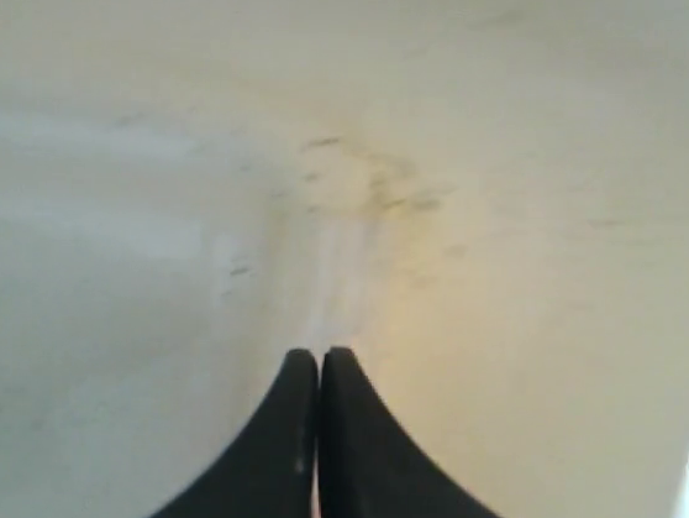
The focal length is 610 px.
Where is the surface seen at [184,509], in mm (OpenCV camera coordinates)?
(-17, 27, 68)

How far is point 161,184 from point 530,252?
0.08 meters

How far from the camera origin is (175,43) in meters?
0.12

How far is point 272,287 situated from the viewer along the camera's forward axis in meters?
0.15

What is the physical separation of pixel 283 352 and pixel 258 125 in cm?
5.8

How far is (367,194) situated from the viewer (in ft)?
0.50

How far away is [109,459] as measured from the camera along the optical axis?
0.14 meters

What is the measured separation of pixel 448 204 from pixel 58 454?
10.1 centimetres

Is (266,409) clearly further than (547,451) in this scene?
No

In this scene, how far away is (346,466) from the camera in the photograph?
0.268ft

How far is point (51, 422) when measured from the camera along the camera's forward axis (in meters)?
0.13

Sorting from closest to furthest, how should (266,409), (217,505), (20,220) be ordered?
(217,505), (266,409), (20,220)

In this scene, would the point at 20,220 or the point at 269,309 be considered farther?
the point at 269,309

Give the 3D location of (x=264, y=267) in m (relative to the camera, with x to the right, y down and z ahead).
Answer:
(-0.020, 0.002, 0.151)

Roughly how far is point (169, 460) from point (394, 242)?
2.97 inches

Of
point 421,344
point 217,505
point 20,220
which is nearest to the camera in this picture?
point 217,505

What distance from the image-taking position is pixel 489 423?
0.13 metres

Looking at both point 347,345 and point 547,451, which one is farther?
point 347,345

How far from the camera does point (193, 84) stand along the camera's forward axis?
12.8 centimetres

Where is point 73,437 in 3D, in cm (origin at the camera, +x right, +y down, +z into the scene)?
(-5.9, 3.9, 13.4)

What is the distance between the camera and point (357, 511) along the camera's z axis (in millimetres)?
70

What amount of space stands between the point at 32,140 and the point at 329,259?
7.3 cm
